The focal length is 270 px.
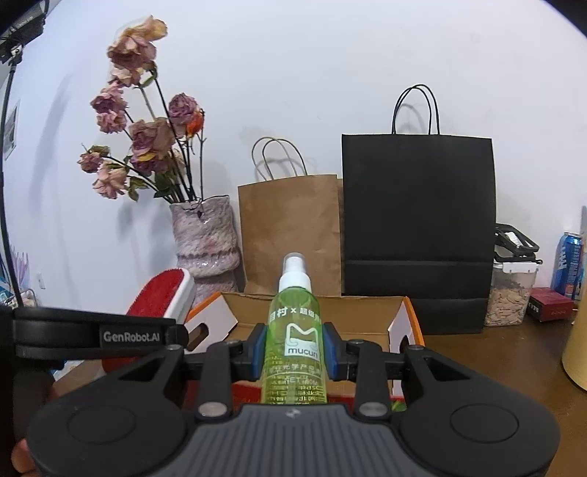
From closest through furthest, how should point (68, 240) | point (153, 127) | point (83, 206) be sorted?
point (153, 127), point (83, 206), point (68, 240)

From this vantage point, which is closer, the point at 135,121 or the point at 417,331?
the point at 417,331

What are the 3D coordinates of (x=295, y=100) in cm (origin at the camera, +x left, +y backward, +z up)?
(-0.2, -47.3, 32.8)

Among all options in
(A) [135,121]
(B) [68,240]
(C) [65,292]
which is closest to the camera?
(A) [135,121]

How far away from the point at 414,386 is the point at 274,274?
1.480 ft

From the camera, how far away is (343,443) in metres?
0.04

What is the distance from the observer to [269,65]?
0.46m

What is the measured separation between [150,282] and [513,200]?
24.45 inches

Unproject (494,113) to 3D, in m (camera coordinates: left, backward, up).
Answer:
(-0.396, -0.368, 0.301)

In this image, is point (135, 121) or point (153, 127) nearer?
point (153, 127)

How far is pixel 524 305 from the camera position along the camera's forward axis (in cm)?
36.1

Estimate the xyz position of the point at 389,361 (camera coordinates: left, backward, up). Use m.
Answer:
(-0.033, -0.086, -0.034)

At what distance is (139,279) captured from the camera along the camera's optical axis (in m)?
0.73

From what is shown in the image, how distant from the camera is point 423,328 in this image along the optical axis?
41.2cm

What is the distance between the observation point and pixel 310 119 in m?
0.48

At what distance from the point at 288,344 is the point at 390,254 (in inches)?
12.74

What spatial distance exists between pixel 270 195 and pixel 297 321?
39.6 centimetres

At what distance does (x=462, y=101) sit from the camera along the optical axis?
1.258ft

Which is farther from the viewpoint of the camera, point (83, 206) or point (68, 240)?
point (68, 240)

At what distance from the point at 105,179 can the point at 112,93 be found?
0.16 m

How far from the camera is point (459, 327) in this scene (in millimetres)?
391

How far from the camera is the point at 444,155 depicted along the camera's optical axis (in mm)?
343

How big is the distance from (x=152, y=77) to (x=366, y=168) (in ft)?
1.14
